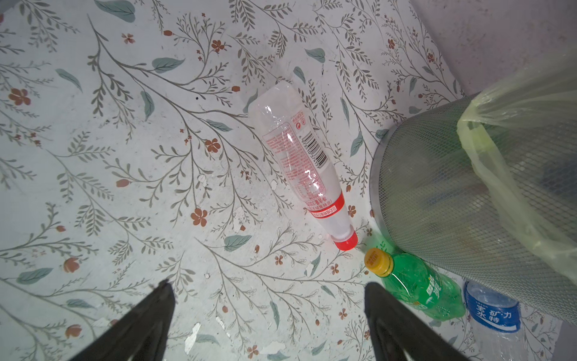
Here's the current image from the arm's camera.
<question>The white bottle near (x=279, y=114) — how wide is it in reality?</question>
<answer>roughly 0.047 m</answer>
<question>Give me the depth of the yellow cap.</question>
<answer>roughly 0.254 m</answer>
<question>Looking at this photo, what's the depth of the white bottle near (x=279, y=114)?</question>
<answer>roughly 0.184 m</answer>
<question>The white bottle near (x=279, y=114) to the yellow cap near (x=377, y=258), how far?</question>
<answer>roughly 0.207 m</answer>
<question>Measure longest side of the white bottle near (x=279, y=114).</question>
<answer>roughly 0.195 m</answer>
